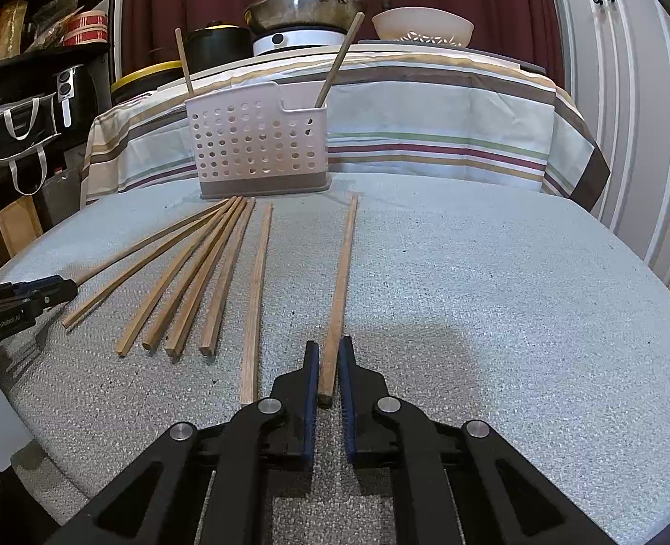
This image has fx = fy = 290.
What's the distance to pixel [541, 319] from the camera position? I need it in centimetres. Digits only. 14
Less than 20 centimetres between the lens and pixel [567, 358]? yes
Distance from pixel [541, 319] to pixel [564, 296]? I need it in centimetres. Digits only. 4
